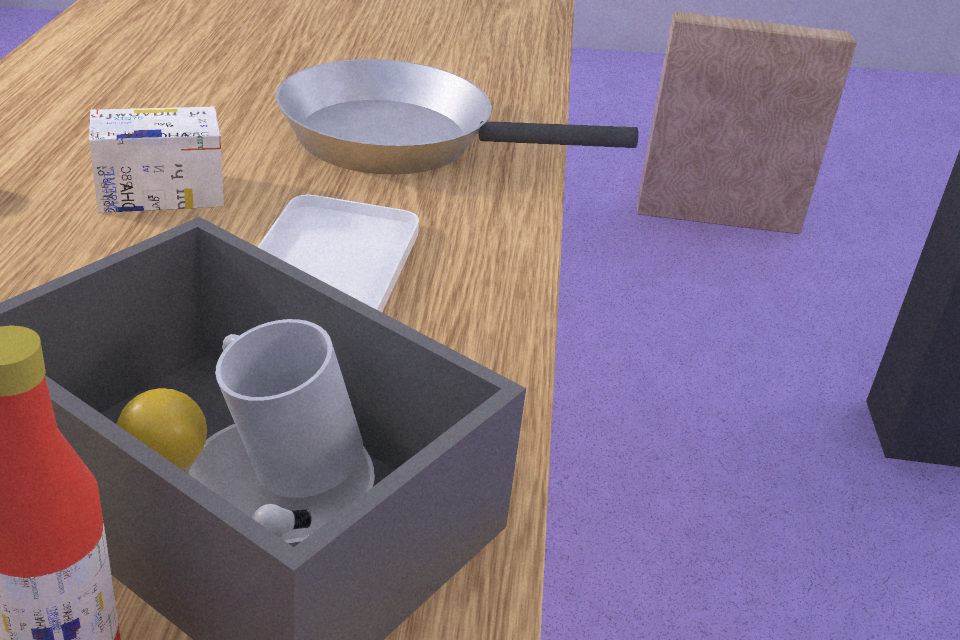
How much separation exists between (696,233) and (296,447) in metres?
2.058

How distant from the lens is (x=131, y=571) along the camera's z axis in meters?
0.649

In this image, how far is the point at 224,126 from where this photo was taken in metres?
1.213

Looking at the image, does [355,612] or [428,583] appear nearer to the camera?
[355,612]

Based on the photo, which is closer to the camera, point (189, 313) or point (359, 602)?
point (359, 602)

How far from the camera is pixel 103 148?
995 mm

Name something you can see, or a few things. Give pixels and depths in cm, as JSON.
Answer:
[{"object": "pan", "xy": [408, 117], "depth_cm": 126.8}, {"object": "mug", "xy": [296, 422], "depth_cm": 65.9}]

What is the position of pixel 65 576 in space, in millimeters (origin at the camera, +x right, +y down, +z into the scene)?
(-202, 125, 526)

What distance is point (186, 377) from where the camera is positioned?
2.729 feet

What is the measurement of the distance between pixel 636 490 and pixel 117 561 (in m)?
1.281

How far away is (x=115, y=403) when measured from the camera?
2.616ft

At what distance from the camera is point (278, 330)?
70.1 cm

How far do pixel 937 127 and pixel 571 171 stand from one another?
1.277 metres

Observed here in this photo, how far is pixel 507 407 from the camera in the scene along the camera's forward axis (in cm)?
65.6

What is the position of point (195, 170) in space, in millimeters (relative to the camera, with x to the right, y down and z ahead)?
(-272, -143, 1032)

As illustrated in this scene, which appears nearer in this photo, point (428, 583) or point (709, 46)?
point (428, 583)

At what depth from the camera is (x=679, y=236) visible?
2586 millimetres

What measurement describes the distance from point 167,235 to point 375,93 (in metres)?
0.574
